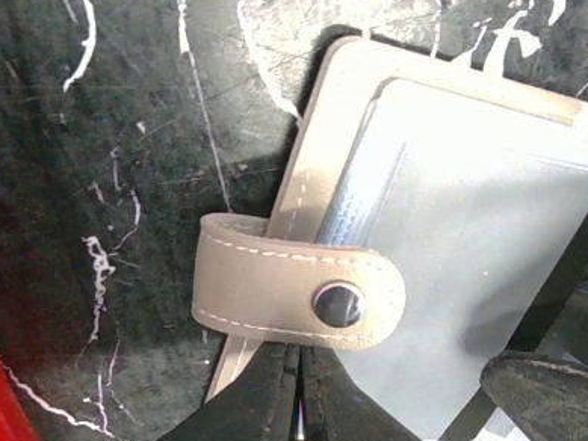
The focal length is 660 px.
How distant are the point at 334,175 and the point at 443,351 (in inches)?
2.30

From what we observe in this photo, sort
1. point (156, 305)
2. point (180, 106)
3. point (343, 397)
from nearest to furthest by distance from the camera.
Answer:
point (343, 397) < point (180, 106) < point (156, 305)

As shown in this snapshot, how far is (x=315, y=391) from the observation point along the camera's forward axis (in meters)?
0.104

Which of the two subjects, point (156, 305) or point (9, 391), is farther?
point (156, 305)

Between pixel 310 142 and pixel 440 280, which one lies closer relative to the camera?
pixel 310 142

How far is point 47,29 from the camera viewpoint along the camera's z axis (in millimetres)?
109

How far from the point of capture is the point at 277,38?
0.118m

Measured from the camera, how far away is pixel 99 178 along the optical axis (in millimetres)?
124

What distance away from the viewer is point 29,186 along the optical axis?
0.122 m

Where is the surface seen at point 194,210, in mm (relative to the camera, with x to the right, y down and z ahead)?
(-20, -2, 133)

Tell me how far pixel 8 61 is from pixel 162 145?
0.029 m

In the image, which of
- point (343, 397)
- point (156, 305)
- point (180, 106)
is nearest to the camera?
point (343, 397)

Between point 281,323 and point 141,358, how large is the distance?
4.0 cm

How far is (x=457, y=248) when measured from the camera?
0.146 metres

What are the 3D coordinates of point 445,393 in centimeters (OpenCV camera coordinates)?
(4.0, 4.6, 16.9)

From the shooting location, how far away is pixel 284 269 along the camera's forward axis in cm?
12.9

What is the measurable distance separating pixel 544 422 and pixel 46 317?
0.356 ft

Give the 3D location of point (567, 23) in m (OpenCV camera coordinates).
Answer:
(0.055, -0.039, 0.131)

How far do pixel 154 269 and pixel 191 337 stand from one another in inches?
0.84

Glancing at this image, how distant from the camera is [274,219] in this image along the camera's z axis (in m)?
0.134

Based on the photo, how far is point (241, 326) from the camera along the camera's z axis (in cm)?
13.0

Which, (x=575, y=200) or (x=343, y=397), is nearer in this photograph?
(x=343, y=397)

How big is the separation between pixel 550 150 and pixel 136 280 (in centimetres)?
9.2
